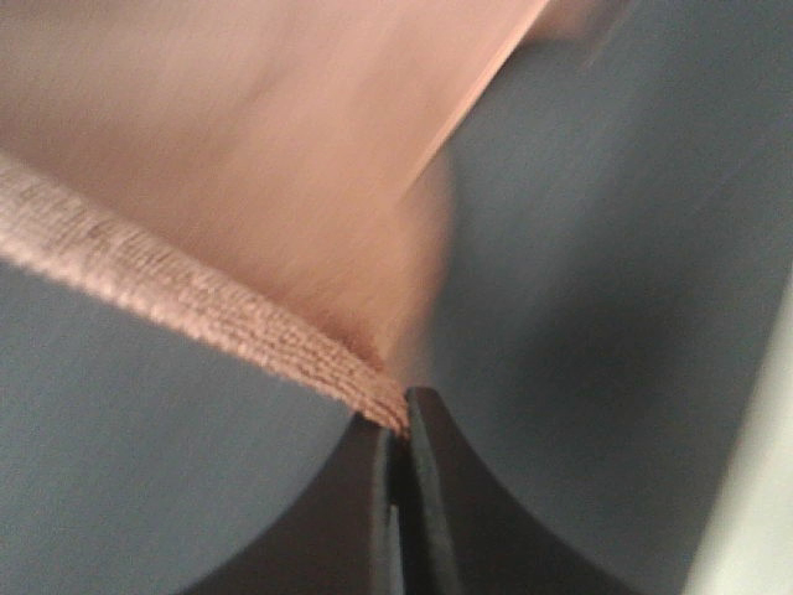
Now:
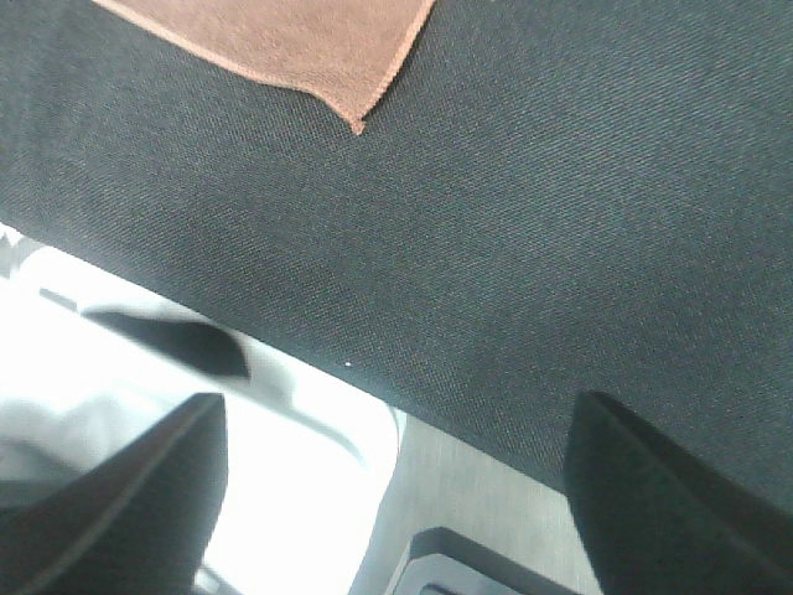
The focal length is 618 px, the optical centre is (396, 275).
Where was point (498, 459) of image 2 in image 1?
out of view
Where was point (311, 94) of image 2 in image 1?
out of view
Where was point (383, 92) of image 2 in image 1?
out of view
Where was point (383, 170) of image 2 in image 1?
out of view
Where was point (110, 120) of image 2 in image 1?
out of view
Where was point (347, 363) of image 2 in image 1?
out of view
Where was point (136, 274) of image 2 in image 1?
out of view
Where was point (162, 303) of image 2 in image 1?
out of view
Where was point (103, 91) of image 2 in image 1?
out of view
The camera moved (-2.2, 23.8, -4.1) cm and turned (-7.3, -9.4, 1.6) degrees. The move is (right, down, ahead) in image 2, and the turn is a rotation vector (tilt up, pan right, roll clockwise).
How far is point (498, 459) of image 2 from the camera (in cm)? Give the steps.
In image 1: out of view, so can't triangulate
Depth ≈ 30.1 cm
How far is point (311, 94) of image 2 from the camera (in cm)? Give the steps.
In image 1: out of view, so can't triangulate
Depth ≈ 30.0 cm
